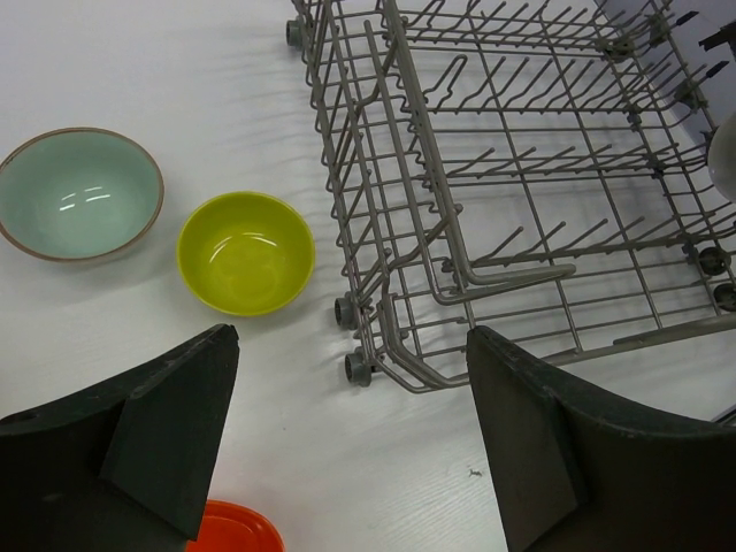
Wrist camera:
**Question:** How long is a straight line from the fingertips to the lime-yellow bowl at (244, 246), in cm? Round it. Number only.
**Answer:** 30

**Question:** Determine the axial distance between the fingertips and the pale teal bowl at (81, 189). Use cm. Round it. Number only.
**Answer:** 22

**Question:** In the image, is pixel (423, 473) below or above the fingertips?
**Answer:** below

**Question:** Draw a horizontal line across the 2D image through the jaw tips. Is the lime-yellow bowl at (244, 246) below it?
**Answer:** no

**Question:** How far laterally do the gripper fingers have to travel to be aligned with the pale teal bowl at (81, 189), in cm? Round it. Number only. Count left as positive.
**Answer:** 24

